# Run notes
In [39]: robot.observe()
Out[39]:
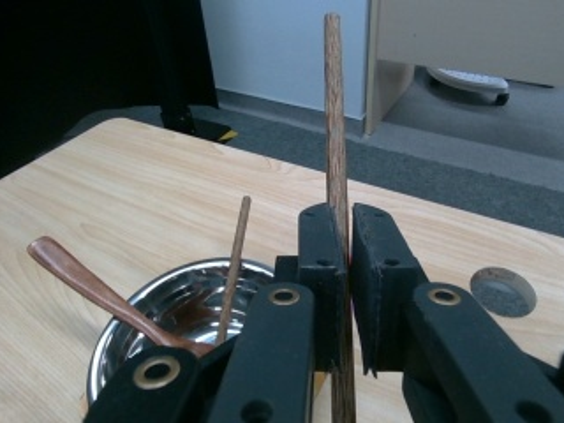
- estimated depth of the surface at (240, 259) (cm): 27.9
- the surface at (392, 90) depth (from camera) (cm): 166.5
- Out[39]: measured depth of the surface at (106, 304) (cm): 25.2
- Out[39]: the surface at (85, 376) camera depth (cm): 28.1
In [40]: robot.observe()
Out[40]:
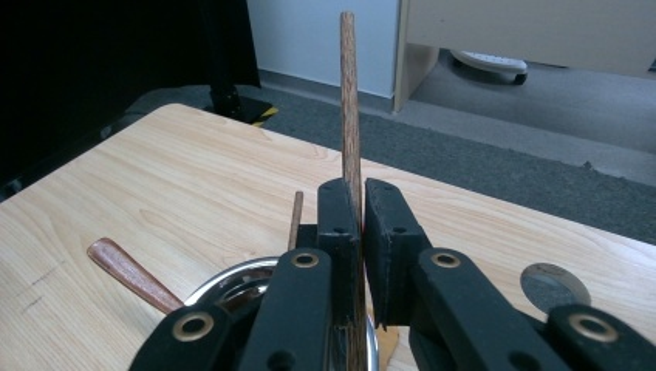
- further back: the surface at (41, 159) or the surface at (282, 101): surface at (282, 101)
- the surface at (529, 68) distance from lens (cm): 175.6
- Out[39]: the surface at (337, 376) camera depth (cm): 8.1
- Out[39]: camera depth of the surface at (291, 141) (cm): 160.0
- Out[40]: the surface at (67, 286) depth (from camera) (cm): 29.9
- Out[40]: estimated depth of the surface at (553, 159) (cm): 125.4
